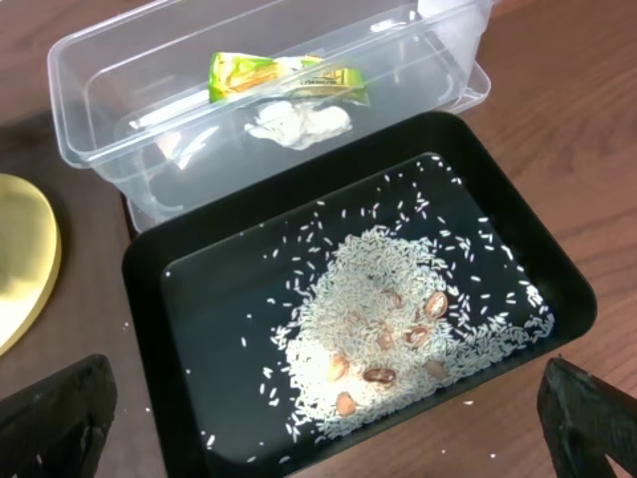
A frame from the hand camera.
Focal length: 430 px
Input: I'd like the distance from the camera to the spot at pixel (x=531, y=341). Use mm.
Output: Close to 277mm.
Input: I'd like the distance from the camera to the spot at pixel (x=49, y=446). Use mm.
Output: Close to 77mm.
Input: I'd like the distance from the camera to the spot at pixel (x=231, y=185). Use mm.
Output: Close to 349mm.
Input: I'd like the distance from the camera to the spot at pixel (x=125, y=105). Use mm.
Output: Close to 366mm.
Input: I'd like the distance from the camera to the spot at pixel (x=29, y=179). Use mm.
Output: Close to 395mm.
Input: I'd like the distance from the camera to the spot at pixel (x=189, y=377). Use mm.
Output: Close to 299mm.
